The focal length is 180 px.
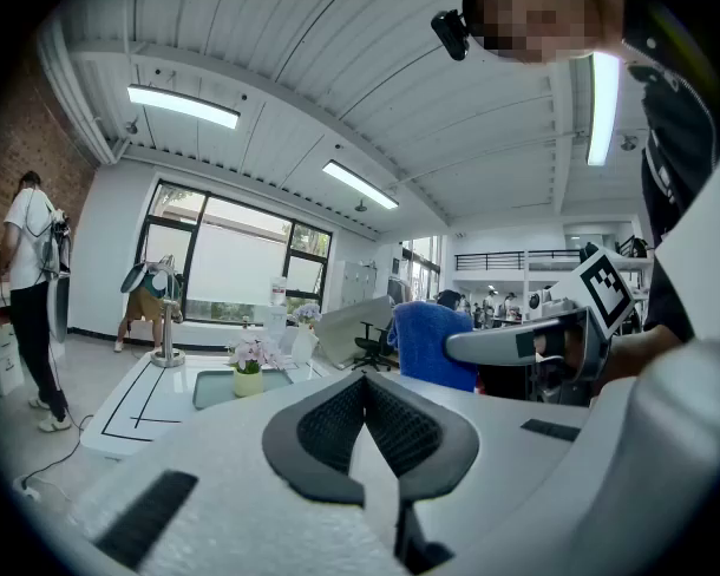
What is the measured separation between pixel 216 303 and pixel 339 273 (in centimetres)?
234.2

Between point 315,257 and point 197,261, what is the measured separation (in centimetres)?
230.0

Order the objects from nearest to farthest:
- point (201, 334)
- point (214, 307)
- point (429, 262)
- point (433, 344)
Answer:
point (433, 344), point (201, 334), point (214, 307), point (429, 262)

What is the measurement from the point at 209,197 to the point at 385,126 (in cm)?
304.5

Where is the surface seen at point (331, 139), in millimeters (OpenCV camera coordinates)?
(-342, -1728, 1698)

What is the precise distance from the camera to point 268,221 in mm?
3163

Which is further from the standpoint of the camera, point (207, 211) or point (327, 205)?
point (327, 205)

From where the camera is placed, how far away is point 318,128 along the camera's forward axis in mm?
1371

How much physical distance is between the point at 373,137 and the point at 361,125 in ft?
0.655

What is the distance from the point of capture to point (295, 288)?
11.876ft

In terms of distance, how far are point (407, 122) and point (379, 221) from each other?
2.509 meters

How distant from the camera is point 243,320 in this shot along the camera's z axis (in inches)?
106.97

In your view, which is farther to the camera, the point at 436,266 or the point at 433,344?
the point at 436,266

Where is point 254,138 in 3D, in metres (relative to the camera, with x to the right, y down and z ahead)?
(-1.330, -1.866, 1.632)

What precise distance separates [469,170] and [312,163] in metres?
2.121

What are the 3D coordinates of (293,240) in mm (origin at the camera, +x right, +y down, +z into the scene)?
(-1392, -996, 3511)

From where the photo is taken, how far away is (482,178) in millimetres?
1899

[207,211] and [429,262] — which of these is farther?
[429,262]

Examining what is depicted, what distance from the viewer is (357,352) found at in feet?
9.816

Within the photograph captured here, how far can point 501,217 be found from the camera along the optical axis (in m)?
2.460

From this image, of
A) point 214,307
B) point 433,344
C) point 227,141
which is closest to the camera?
point 433,344

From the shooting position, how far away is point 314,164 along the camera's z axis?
2177 mm

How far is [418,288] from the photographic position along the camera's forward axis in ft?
17.254
